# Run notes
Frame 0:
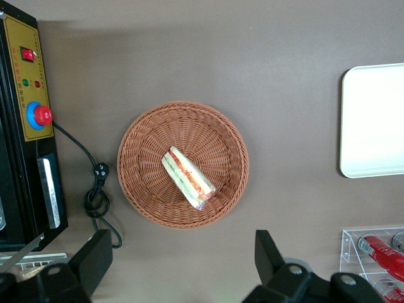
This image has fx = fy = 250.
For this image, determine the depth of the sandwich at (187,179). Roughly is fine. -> around 20 inches
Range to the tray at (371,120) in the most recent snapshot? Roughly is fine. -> around 23 inches
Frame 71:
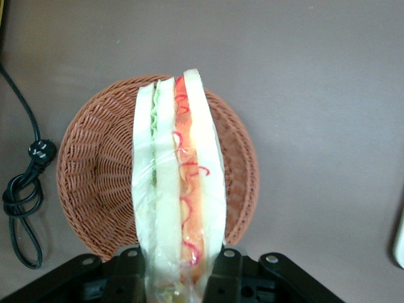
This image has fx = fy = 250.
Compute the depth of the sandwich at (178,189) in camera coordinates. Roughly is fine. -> around 5 inches
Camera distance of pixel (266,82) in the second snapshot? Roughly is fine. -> around 15 inches
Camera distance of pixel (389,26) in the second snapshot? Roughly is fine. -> around 14 inches
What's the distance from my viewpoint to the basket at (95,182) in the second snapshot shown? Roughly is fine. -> around 16 inches
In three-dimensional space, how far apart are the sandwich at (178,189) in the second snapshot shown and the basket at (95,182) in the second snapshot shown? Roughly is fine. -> around 12 inches
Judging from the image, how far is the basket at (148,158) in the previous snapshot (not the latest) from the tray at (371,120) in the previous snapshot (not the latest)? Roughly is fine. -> around 21 inches
